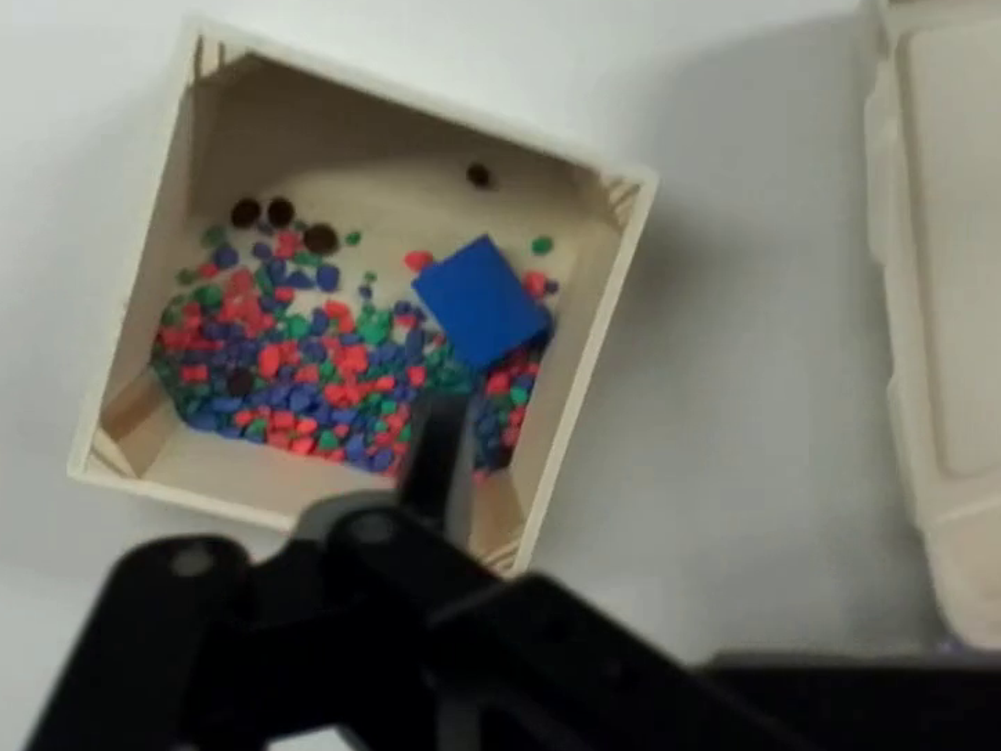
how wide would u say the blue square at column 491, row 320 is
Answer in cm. 2.9 centimeters
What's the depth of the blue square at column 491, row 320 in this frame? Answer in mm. 328 millimeters
